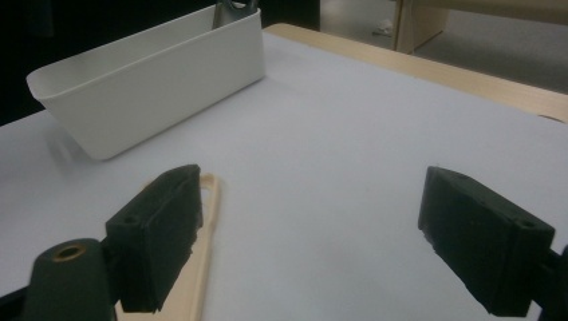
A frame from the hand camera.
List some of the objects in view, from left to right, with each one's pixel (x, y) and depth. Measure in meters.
1. white plastic bin: [113, 98]; 0.310 m
2. light wooden tray: [184, 302]; 0.214 m

